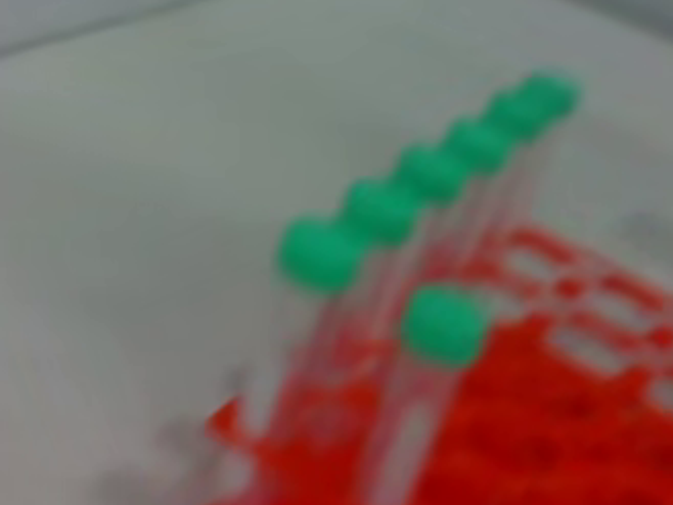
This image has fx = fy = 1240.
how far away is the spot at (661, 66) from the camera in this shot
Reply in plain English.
It's about 89.5 cm away.
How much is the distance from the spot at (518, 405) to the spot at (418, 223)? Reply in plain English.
My estimate is 7.1 cm.
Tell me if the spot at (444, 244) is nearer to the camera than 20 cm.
No.
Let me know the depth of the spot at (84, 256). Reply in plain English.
47.5 cm from the camera.
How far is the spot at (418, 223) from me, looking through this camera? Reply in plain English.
I'd estimate 36.7 cm.
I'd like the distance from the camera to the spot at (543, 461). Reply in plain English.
37.6 cm, roughly.
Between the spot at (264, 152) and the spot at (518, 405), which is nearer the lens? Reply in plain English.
the spot at (518, 405)
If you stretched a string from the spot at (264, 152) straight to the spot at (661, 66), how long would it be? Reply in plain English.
About 40.8 cm.
